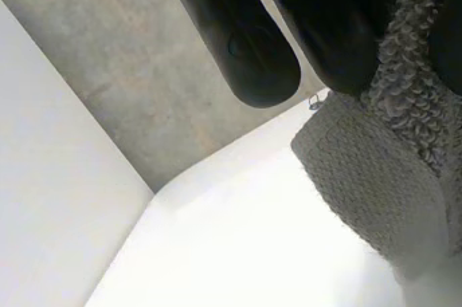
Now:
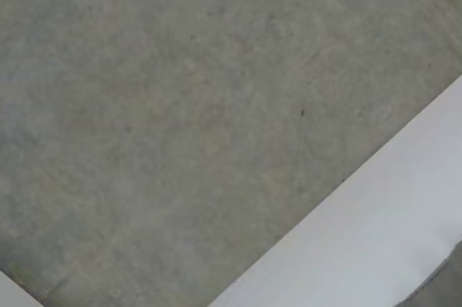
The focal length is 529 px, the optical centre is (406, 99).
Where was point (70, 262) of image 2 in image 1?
[112, 70]
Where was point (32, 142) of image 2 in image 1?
out of view
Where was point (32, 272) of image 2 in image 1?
[77, 72]
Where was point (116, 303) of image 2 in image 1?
[148, 120]
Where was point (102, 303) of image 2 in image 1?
[136, 117]
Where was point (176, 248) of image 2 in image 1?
[212, 81]
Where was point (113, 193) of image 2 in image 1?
[163, 13]
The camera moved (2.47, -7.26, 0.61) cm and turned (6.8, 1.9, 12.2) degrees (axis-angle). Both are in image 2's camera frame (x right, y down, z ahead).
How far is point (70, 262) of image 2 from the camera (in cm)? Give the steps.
Same point in image 1: (112, 70)
Lens distortion: too large to triangulate
Depth by eye ≈ 59.7 cm
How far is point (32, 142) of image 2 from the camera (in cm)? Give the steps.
Same point in image 1: out of view, so can't triangulate
Depth by eye ≈ 57.7 cm
